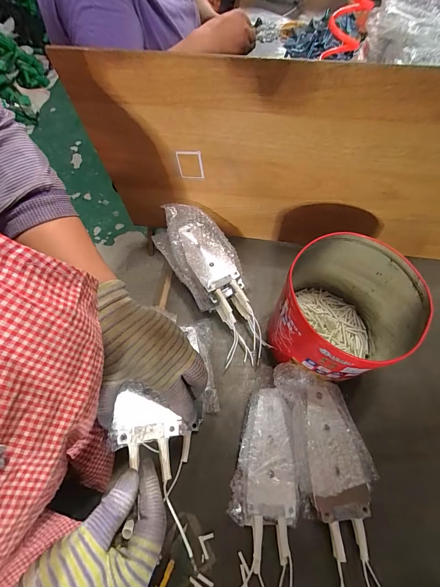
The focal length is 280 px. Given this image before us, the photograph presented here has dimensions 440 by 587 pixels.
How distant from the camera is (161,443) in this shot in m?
0.27

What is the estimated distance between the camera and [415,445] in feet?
1.19

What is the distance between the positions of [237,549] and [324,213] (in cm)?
45.9

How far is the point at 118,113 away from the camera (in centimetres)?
33.6

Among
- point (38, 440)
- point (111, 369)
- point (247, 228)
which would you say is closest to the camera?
point (38, 440)

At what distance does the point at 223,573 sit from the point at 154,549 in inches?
6.50

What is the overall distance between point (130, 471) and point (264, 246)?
401 mm

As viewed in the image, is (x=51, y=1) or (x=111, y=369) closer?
(x=111, y=369)

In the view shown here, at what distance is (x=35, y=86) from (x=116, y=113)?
247.6cm

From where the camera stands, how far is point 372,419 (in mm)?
382

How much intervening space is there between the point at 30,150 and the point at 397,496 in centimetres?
56.1

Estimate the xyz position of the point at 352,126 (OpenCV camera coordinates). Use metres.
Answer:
(0.149, -0.188, 0.316)

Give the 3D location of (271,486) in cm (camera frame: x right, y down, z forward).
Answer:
(5.9, 22.4, 32.6)

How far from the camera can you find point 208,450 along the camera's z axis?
1.218 ft

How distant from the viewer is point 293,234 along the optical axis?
499 millimetres

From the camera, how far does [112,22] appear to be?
57.9 centimetres

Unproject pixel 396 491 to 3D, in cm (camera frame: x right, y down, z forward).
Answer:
(22.0, 24.6, 34.8)

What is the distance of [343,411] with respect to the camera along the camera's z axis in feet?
1.16

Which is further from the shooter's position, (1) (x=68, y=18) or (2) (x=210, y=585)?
(1) (x=68, y=18)

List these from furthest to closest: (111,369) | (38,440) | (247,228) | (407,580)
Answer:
(247,228) > (407,580) > (111,369) > (38,440)

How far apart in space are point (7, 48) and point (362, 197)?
2.71 meters

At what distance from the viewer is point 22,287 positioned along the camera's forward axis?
139 mm
